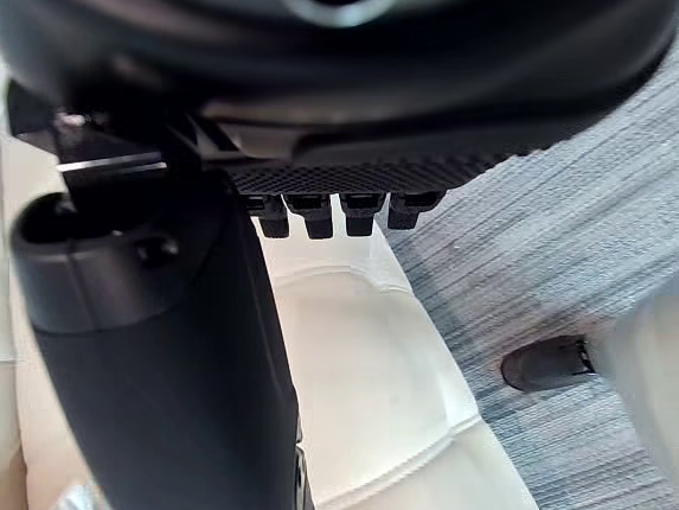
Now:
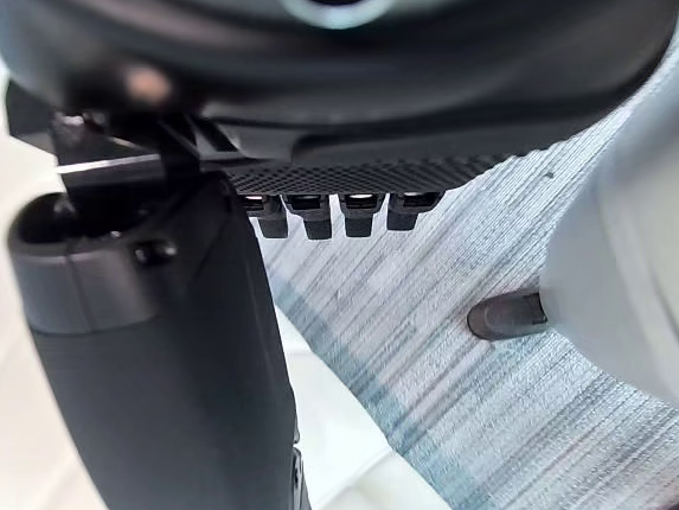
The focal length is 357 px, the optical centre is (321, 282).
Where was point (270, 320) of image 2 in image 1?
on the gripper
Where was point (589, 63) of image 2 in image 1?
on the gripper
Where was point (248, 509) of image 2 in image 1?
on the gripper
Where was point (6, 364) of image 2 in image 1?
[305, 264]
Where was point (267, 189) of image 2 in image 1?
on the gripper
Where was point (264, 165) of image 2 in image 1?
on the gripper
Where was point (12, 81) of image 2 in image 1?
on the gripper
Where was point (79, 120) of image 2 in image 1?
on the gripper
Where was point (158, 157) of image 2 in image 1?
on the gripper
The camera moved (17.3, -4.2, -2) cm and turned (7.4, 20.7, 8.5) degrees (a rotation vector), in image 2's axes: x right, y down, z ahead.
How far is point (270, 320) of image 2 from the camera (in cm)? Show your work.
Same point in image 1: it moves with the camera, so can't triangulate
Depth by eye ≈ 6.9 cm
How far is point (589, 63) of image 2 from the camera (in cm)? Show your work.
Same point in image 1: it moves with the camera, so can't triangulate
Depth by eye ≈ 4.3 cm
